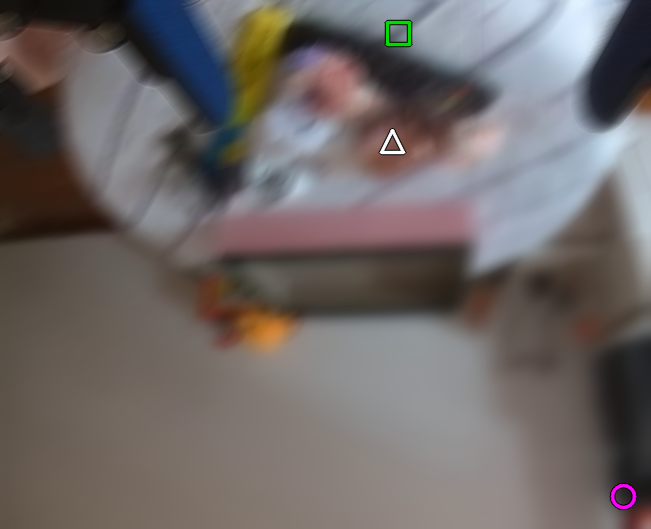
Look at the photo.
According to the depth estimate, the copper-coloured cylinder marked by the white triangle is 0.281 m from the camera.
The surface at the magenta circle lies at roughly 0.954 m from the camera.
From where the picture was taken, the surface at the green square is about 0.222 m away.
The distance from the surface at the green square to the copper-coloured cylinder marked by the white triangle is 0.080 m.
